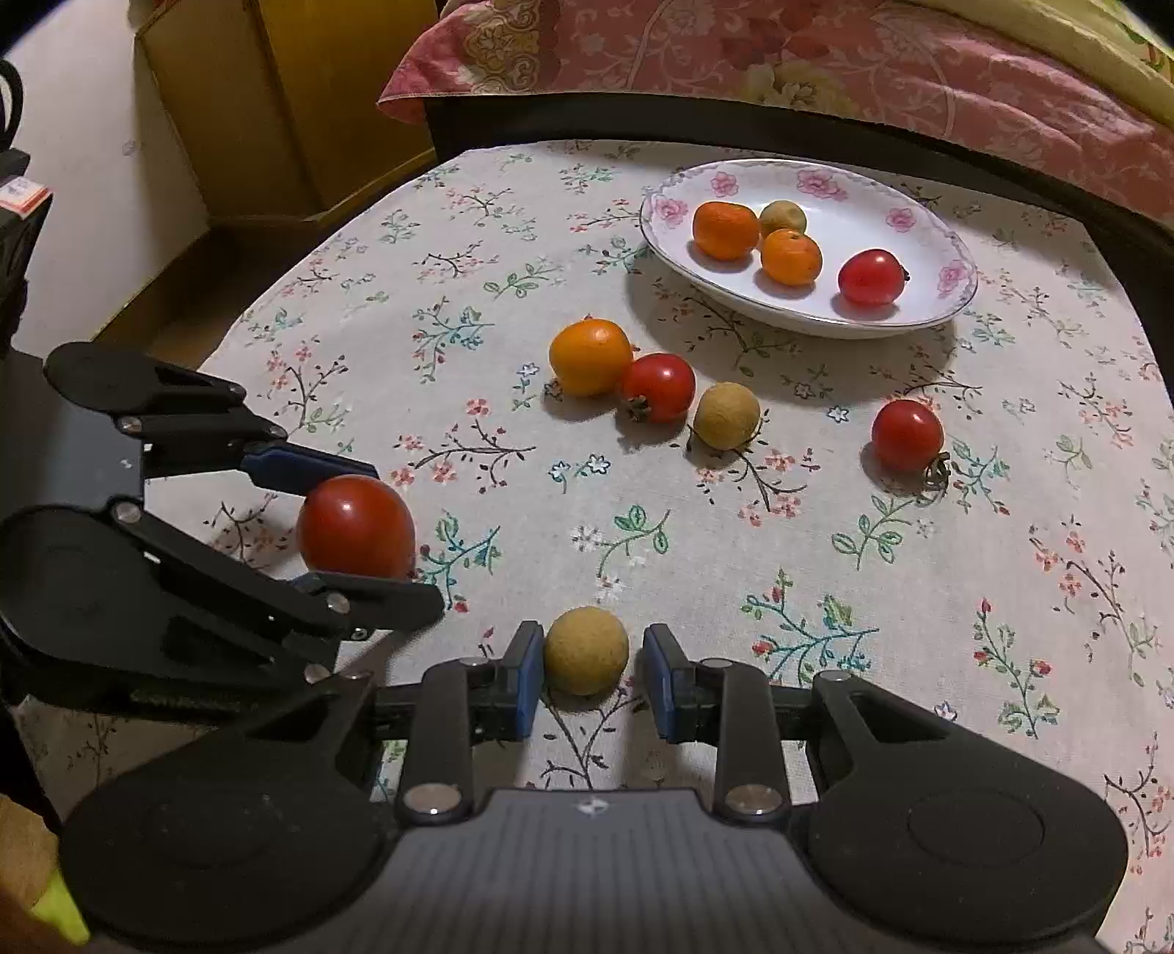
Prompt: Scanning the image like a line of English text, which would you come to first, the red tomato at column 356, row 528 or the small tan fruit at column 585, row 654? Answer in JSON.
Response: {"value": "the red tomato"}

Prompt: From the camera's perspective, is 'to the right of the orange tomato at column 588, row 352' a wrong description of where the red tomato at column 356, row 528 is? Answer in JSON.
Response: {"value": "yes"}

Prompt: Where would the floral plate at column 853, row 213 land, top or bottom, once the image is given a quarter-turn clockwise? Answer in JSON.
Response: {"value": "bottom"}

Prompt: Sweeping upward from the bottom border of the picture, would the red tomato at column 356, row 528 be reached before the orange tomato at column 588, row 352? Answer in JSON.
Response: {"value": "yes"}

